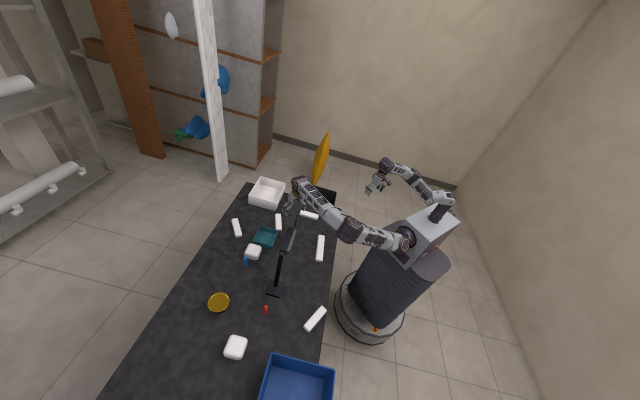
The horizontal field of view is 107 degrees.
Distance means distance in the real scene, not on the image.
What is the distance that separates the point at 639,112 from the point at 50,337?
15.442ft

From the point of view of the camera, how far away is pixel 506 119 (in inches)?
130.92

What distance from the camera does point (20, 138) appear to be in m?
2.269

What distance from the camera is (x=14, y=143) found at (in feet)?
7.361

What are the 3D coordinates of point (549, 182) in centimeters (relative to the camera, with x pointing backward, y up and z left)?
(-248.3, 18.4, -241.3)

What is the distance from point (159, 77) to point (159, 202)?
56.82 inches

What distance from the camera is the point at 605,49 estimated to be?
2304 mm

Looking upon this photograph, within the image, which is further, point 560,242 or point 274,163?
point 274,163

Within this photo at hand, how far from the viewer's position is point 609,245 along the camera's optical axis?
1.853m

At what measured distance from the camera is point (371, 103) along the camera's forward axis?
3492 millimetres

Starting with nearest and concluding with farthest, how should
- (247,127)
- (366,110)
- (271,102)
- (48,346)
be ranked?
(48,346) < (247,127) < (271,102) < (366,110)

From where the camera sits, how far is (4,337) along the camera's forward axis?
1.553 metres

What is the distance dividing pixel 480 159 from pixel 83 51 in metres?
5.550

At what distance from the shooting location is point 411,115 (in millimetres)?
3505

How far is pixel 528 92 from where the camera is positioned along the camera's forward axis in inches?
121.19

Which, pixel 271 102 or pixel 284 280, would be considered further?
pixel 271 102

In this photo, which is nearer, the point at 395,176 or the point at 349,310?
the point at 349,310

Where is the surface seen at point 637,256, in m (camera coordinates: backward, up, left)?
(-1.682, -0.402, -2.261)

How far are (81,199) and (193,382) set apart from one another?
2.497m

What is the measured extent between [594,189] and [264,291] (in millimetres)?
2871

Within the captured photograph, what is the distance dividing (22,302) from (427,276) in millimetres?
2814

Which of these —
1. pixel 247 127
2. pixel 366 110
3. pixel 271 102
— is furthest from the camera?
pixel 366 110

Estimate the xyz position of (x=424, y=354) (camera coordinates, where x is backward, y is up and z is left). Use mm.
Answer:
(-2062, -1349, -912)
